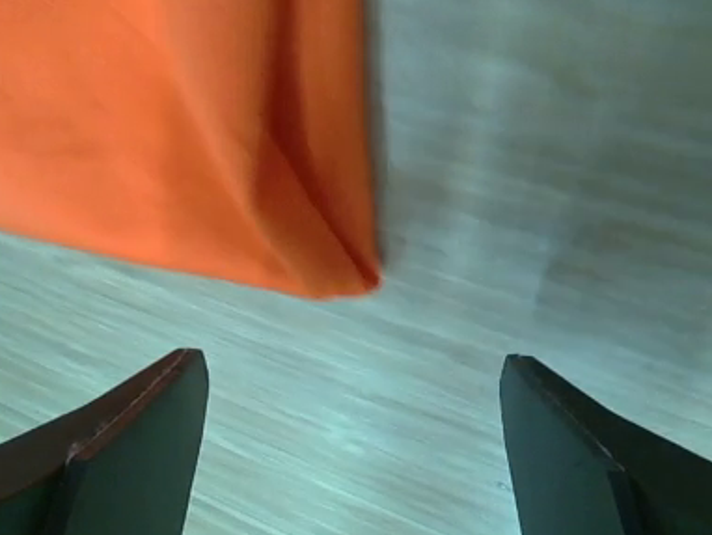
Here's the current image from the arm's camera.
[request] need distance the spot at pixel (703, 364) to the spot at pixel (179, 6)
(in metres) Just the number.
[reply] 0.129
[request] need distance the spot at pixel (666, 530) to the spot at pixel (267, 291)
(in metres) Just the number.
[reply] 0.140
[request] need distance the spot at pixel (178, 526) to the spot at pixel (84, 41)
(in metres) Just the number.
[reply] 0.108
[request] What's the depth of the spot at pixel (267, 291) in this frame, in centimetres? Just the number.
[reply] 19.6
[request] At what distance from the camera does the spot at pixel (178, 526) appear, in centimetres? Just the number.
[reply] 12.7
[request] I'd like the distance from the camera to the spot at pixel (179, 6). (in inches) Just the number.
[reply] 5.8
